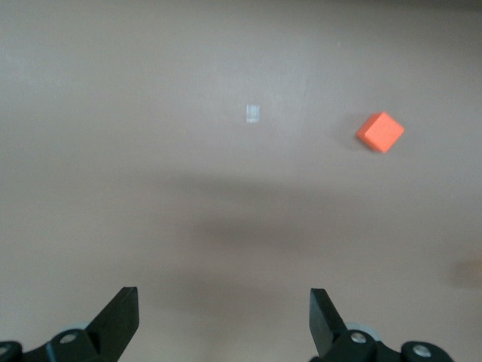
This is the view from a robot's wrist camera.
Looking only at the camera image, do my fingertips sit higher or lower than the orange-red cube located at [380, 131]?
Lower
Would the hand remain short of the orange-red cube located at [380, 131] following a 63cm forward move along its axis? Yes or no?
No
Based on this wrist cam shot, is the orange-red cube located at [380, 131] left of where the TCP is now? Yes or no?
No
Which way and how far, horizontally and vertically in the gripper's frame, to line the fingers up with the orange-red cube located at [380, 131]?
Right by 24.2cm, then up by 12.2cm
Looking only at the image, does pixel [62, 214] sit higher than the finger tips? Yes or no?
Yes
